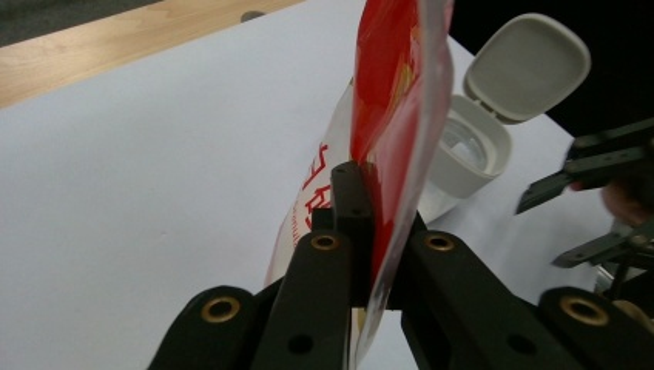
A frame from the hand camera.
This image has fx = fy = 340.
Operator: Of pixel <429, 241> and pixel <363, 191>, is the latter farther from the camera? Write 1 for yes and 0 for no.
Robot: 1
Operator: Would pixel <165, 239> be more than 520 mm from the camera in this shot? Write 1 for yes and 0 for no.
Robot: 0
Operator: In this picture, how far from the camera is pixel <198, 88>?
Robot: around 333 mm
